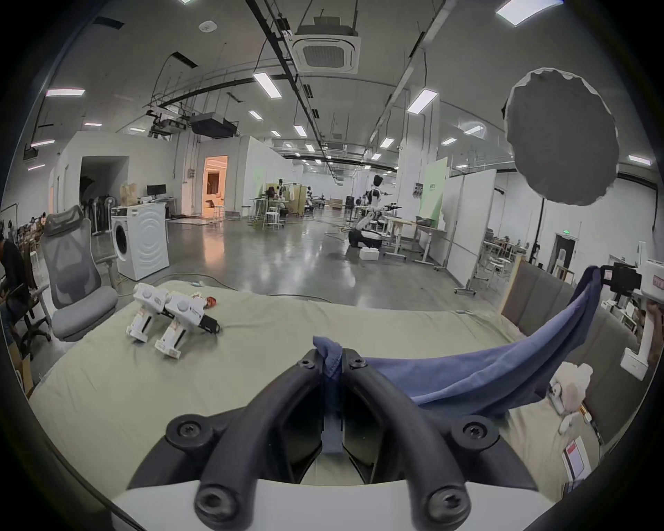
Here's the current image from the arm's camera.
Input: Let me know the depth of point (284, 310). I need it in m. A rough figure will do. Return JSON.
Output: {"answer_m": 0.8}
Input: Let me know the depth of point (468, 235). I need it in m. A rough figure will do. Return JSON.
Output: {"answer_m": 2.5}
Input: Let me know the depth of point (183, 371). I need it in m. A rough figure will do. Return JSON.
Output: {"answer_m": 0.4}
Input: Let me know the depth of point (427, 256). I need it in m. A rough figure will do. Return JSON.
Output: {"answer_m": 4.0}
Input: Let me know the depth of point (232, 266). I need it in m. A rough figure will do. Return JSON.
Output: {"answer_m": 2.4}
